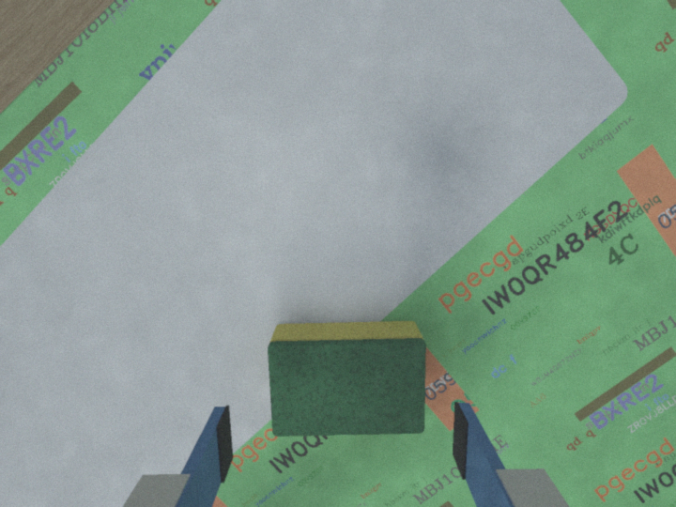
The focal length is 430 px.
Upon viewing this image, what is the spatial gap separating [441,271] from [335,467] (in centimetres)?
15.8

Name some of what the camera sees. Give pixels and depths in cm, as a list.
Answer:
- sponge (347, 378): 24.9 cm

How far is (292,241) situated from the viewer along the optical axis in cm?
27.0

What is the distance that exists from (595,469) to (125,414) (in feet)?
1.09

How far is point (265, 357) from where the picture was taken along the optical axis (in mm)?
285

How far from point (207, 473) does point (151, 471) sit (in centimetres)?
20.1

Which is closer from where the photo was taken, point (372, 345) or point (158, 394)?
point (372, 345)

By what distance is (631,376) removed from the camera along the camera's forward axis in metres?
0.29

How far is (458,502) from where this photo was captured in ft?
1.01

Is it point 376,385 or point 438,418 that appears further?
point 438,418

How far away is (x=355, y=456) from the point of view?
300 millimetres

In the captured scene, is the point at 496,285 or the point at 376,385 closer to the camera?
the point at 376,385

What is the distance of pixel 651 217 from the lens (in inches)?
10.52

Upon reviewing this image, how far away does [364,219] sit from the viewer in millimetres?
267

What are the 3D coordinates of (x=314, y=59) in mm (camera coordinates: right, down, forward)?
(-13, -113, 249)

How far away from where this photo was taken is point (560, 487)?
0.30 m

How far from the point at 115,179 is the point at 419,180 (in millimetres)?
187

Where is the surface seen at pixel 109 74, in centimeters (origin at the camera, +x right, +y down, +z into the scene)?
(-13.5, -10.5, 25.1)
